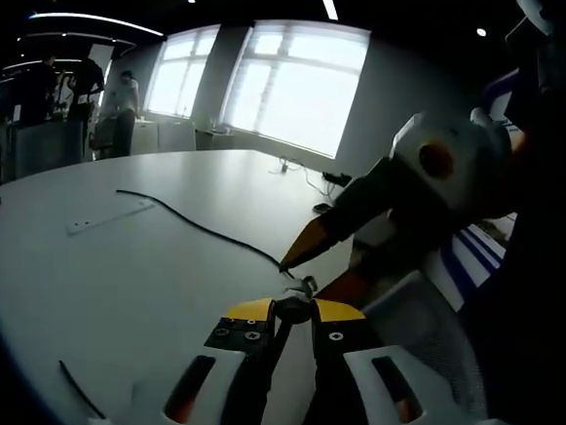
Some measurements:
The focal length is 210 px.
Input: I'd like the distance from the camera to the spot at pixel (257, 152).
Output: 209.3 centimetres
Input: Estimate depth: the spot at pixel (458, 205).
Output: 10.3 centimetres
Input: How far apart, point to point, are the spot at pixel (279, 154) and the spot at pixel (458, 205)?
Output: 251.7 centimetres
Input: How far away from the viewer does the spot at pixel (381, 303) sit?
Output: 31.6 centimetres
